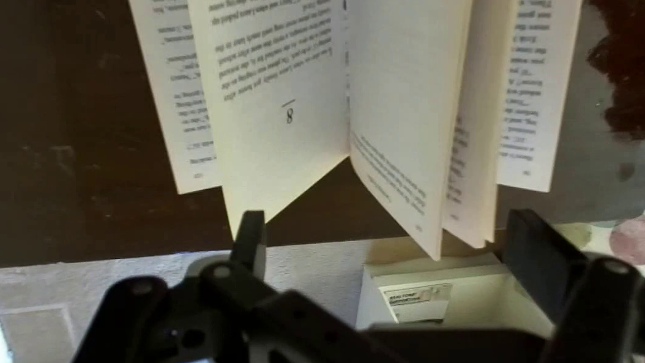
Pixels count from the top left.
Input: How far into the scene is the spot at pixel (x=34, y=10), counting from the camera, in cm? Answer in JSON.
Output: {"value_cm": 21.5}
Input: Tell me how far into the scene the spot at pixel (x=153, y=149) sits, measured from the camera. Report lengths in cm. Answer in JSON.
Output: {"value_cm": 26.3}
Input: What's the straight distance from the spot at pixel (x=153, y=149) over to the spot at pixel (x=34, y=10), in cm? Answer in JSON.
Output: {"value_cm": 9.2}
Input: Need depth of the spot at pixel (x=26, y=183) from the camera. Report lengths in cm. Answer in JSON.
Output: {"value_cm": 25.5}
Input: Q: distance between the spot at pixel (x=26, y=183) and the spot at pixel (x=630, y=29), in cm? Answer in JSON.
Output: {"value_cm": 38.8}
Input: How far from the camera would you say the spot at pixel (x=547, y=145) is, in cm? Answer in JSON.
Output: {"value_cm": 24.8}
